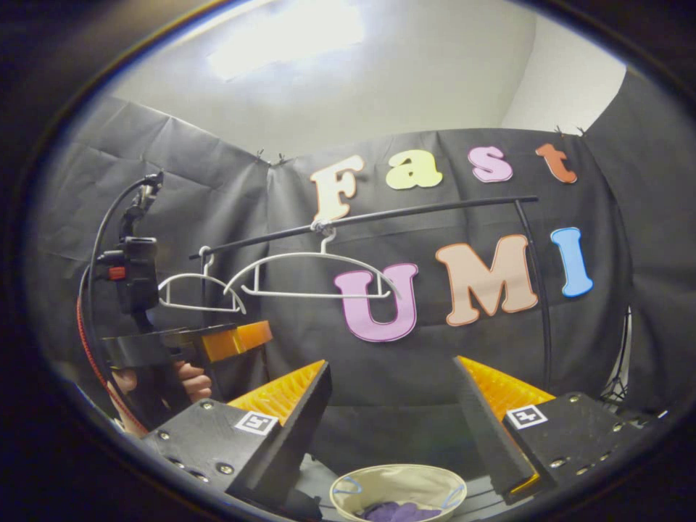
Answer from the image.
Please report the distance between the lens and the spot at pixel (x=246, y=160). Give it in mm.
That's 992 millimetres.

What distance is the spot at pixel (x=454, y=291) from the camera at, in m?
Depth: 0.695 metres.

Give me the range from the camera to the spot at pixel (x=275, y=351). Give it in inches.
It's 31.9 inches away.

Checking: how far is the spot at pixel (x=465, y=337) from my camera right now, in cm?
The depth is 64.5 centimetres.

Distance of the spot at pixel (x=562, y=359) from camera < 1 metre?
Yes.

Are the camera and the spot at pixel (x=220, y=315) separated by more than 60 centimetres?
Yes.

